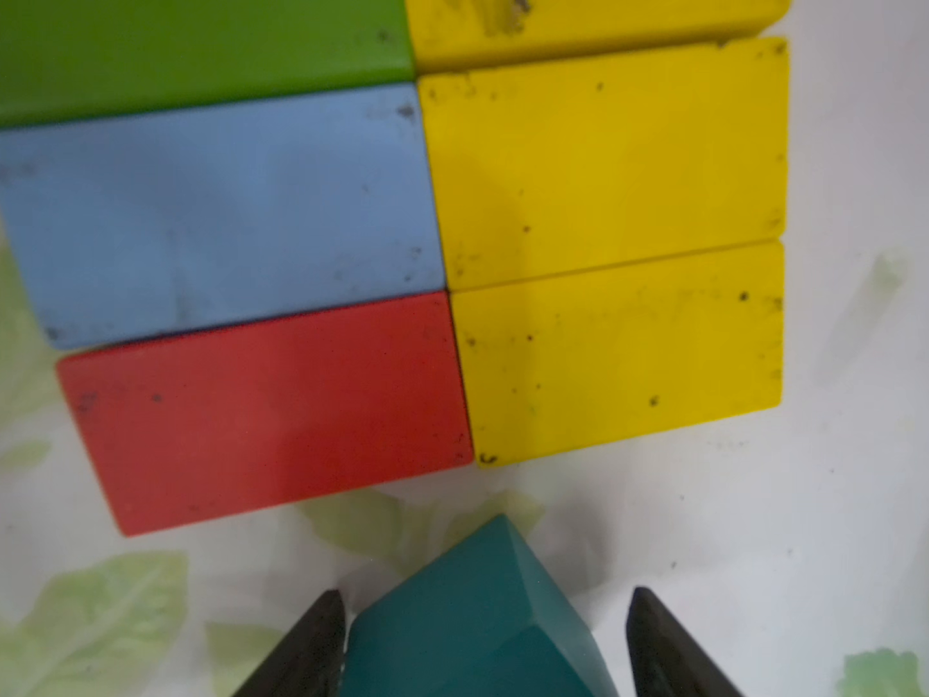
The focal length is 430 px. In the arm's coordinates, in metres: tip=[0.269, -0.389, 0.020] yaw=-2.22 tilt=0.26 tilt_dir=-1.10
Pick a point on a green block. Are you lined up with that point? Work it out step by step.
Green block: pixel (476, 675)
Spot straight below the gripper: (491, 617)
Error right in the picture ≈ -0.004 m
Error up in the picture ≈ 0.009 m (measured in the arm's xy plane; from this camera angle, the point appears below the landing spot)
Picture right, in the arm's axes = (cos(yaw), sin(yaw)) = (cos(-2.22), sin(-2.22)) = (-0.605, -0.797)
Picture up, in the arm's axes = (-sin(yaw), cos(yaw)) = (0.797, -0.605)
Move = error right × picture right + error up × picture up = -0.004 × (-0.605, -0.797) + 0.009 × (0.797, -0.605) = (0.010, -0.002) m
Goal = tip + move = (0.269, -0.389) + (0.010, -0.002) = (0.279, -0.391) m
Distance to move = √(0.010² + (-0.002)²) = 0.010 m
Lined up (within 0.02 m)? 0.010 < 0.02, so yes
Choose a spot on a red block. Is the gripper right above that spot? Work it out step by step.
Red block: pixel (258, 415)
Spot straight below the gripper: (491, 617)
Error right in the picture ≈ -0.039 m
Error up in the picture ≈ 0.048 m
Picture right, in the arm's axes = (cos(yaw), sin(yaw)) = (cos(-2.22), sin(-2.22)) = (-0.605, -0.797)
Picture up, in the arm's axes = (-sin(yaw), cos(yaw)) = (0.797, -0.605)
Move = error right × picture right + error up × picture up = -0.039 × (-0.605, -0.797) + 0.048 × (0.797, -0.605) = (0.062, 0.002) m
Goal = tip + move = (0.269, -0.389) + (0.062, 0.002) = (0.331, -0.387) m
Distance to move = √(0.062² + 0.002²) = 0.062 m
Lined up (within 0.02 m)? 0.062 ≥ 0.02, so no
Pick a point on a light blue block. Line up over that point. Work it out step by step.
Light blue block: pixel (181, 220)
Spot straight below the gripper: (491, 617)
Error right in the picture ≈ -0.047 m
Error up in the picture ≈ 0.077 m
Picture right, in the arm's axes = (cos(yaw), sin(yaw)) = (cos(-2.22), sin(-2.22)) = (-0.605, -0.797)
Picture up, in the arm's axes = (-sin(yaw), cos(yaw)) = (0.797, -0.605)
Move = error right × picture right + error up × picture up = -0.047 × (-0.605, -0.797) + 0.077 × (0.797, -0.605) = (0.090, -0.009) m
Goal = tip + move = (0.269, -0.389) + (0.090, -0.009) = (0.359, -0.398) m
Distance to move = √(0.090² + (-0.009)²) = 0.090 m
Lined up before moving (within 0.02 m)? 0.090 ≥ 0.02, so no
